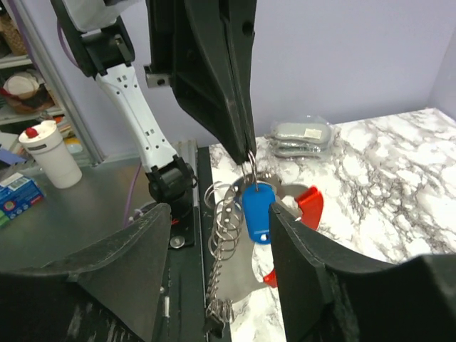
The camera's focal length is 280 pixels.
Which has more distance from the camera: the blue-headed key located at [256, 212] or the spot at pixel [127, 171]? The spot at pixel [127, 171], by depth.
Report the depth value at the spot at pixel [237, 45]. Maybe 0.168 m.
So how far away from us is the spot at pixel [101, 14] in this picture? Maybe 0.360 m.
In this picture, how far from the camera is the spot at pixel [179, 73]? Close to 0.195 m.
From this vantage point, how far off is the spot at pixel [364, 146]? The depth is 0.749 m.
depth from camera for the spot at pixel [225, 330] Its depth is about 0.438 m.
